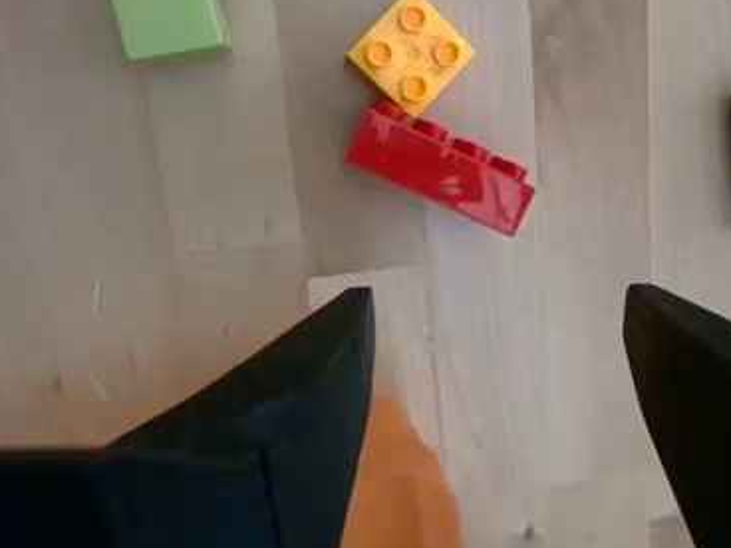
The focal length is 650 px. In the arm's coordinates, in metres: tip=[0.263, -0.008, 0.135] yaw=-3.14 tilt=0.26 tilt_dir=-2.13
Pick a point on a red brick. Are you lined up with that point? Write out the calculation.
Red brick: pixel (439, 171)
Spot straight below the gripper: (413, 216)
Gap right in the picture ≈ 0.006 m
Gap up in the picture ≈ 0.019 m
Picture right, in the arm's axes = (cos(yaw), sin(yaw)) = (cos(-3.14), sin(-3.14)) = (-1.000, -0.002)
Picture up, in the arm's axes = (-sin(yaw), cos(yaw)) = (0.002, -1.000)
Move = gap right × picture right + gap up × picture up = 0.006 × (-1.000, -0.002) + 0.019 × (0.002, -1.000) = (-0.006, -0.019) m
Target = tip + move = (0.263, -0.008) + (-0.006, -0.019) = (0.257, -0.027) m
Distance to move = √((-0.006)² + (-0.019)²) = 0.01992 m
Lined up (within 0.02 m)? 0.01992 < 0.02, so yes
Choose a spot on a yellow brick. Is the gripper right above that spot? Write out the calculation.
Yellow brick: pixel (410, 50)
Spot straight below the gripper: (413, 216)
Gap right in the picture ≈ -0.003 m
Gap up in the picture ≈ 0.060 m
Picture right, in the arm's axes = (cos(yaw), sin(yaw)) = (cos(-3.14), sin(-3.14)) = (-1.000, -0.002)
Picture up, in the arm's axes = (-sin(yaw), cos(yaw)) = (0.002, -1.000)
Move = gap right × picture right + gap up × picture up = -0.003 × (-1.000, -0.002) + 0.060 × (0.002, -1.000) = (0.003, -0.060) m
Target = tip + move = (0.263, -0.008) + (0.003, -0.060) = (0.266, -0.068) m
Distance to move = √(0.003² + (-0.060)²) = 0.060 m
Lined up (within 0.02 m)? 0.060 ≥ 0.02, so no
